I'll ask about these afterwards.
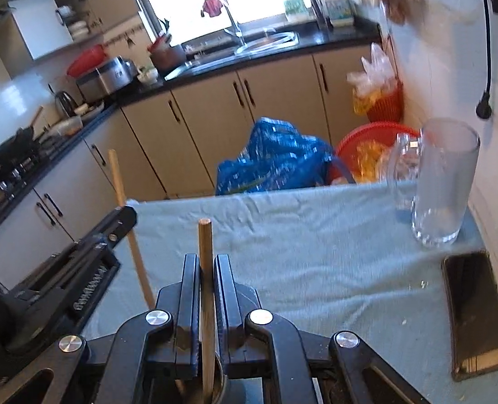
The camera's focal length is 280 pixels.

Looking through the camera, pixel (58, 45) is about 119.5 cm away.
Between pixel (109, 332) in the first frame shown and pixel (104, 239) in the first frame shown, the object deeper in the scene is pixel (109, 332) in the first frame shown.
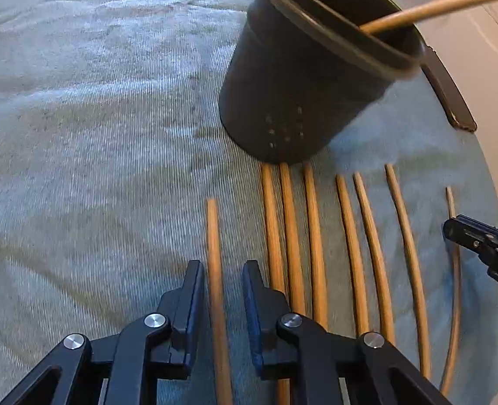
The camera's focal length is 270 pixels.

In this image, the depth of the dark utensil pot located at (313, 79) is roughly 9.5 cm.
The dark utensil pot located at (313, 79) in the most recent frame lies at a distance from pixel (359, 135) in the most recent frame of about 11.4 cm.
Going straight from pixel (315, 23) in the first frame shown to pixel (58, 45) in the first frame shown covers 158.6 cm.
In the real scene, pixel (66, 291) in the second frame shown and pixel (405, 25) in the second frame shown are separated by 21.1 cm, point to point.
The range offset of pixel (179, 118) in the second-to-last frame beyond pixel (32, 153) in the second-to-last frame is 37.8 cm.
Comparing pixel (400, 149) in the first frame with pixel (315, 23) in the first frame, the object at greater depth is pixel (315, 23) in the first frame.
